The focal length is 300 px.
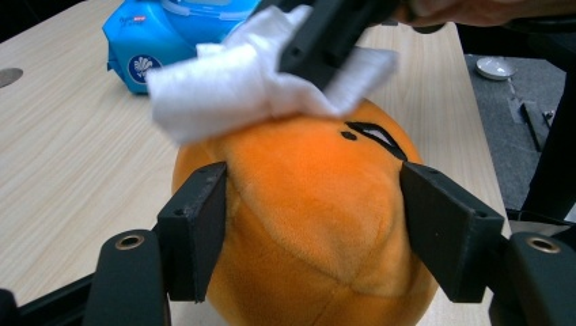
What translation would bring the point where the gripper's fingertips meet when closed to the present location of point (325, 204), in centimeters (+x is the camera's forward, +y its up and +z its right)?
(-3.8, -0.3, 0.0)

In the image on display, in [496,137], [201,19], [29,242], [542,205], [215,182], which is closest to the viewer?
[215,182]

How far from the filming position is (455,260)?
0.07 meters

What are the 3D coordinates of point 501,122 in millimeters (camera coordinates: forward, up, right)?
(1193, 164, 873)

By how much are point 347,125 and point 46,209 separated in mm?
230

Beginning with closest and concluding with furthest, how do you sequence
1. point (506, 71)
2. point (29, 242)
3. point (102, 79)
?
point (29, 242) → point (102, 79) → point (506, 71)

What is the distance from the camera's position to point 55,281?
0.18 meters

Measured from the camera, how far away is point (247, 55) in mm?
85

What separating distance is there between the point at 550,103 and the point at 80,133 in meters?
1.66

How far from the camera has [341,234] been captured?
0.242 feet

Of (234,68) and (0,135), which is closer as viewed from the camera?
(234,68)

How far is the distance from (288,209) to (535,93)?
168.8 centimetres

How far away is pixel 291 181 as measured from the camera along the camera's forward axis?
7.8 centimetres

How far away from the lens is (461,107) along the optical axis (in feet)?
0.88

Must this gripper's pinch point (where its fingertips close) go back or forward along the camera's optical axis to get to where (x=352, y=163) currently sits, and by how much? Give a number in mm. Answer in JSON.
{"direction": "back", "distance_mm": 31}

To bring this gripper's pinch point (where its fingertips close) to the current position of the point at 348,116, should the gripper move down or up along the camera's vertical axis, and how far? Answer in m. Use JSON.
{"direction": "up", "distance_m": 0.025}

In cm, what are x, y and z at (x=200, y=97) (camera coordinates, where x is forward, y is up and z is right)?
(8.0, 1.8, -2.4)

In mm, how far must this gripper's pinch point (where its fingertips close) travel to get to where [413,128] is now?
175

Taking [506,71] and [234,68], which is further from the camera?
[506,71]

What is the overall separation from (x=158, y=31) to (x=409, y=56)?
0.26 metres

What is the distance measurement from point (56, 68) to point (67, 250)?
271 millimetres

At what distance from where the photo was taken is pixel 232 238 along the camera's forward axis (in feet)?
0.27

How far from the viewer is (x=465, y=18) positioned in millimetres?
175

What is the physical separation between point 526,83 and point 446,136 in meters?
1.52

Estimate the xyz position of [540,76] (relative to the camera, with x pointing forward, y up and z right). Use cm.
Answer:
(138.7, 41.0, 119.5)

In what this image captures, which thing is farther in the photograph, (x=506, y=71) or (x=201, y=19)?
(x=506, y=71)

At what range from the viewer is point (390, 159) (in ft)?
0.31
